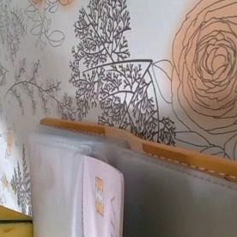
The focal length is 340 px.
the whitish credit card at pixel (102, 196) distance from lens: 4 in.
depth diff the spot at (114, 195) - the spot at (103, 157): -1 in.
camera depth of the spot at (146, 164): 4 in.
